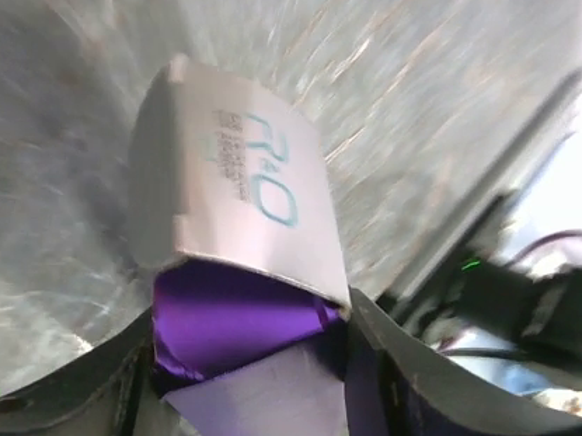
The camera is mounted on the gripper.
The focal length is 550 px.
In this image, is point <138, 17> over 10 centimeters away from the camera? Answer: Yep
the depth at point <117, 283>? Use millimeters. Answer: Around 194 millimeters
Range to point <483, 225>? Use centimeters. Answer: Around 48.1 centimeters
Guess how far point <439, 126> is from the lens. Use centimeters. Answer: Around 35.9 centimeters
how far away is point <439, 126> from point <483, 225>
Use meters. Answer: Around 0.155 meters
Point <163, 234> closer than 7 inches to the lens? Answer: Yep
